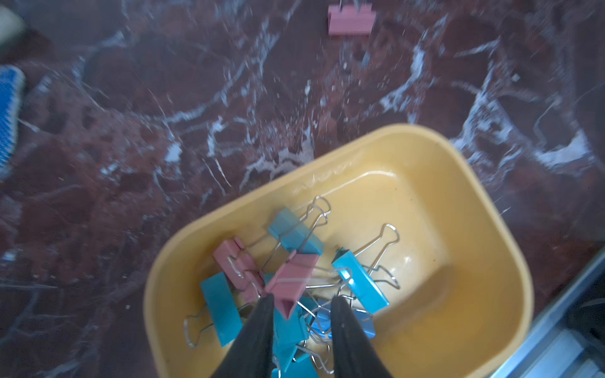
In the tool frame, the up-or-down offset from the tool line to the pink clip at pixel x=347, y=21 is 14 cm up.
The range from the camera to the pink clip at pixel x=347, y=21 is 24 cm.
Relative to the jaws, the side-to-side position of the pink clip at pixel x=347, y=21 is 5 cm to the right.
